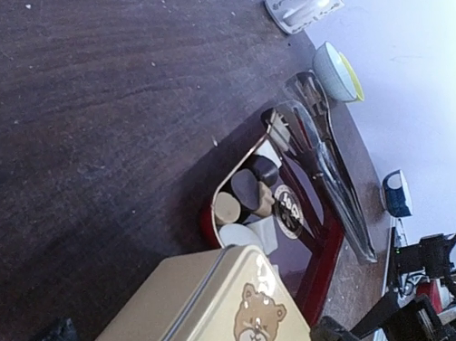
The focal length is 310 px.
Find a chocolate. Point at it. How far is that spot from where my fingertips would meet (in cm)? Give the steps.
Where the fingertips would meet: at (195, 336), depth ≈ 9.3 cm
Chocolate: at (249, 190), depth ≈ 22.8 cm
Ahead = object depth - fingertip depth = 22.8 - 9.3 = 13.5 cm
Right of the fingertips ≈ 4.2 cm
Down from the fingertips ≈ -4.5 cm
Distance = √(ahead² + right² + down²) = √(13.5² + 4.2² + (-4.5)²) = 14.8 cm
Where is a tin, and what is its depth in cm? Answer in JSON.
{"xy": [211, 334], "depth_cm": 11.3}
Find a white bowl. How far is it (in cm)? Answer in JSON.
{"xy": [338, 73], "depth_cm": 42.3}
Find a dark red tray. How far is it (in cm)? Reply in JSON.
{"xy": [328, 261], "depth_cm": 30.7}
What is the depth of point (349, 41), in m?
0.608
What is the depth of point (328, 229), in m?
0.351
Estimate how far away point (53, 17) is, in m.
0.175
